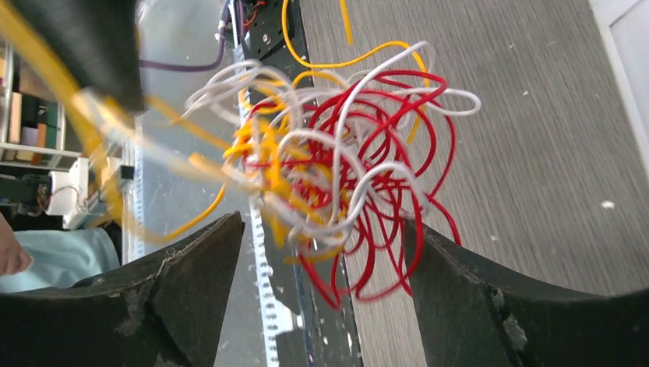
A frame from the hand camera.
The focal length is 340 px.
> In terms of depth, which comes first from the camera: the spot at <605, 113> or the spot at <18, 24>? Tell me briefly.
It's the spot at <18, 24>.
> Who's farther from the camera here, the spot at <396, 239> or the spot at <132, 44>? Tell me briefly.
It would be the spot at <396, 239>.
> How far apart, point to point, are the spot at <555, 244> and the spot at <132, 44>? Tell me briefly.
Approximately 22.5 cm.
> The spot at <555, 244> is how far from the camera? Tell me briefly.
About 19.5 cm from the camera.
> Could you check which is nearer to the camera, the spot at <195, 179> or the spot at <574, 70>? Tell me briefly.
The closer one is the spot at <574, 70>.
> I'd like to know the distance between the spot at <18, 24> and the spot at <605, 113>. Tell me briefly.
They're about 24.8 cm apart.
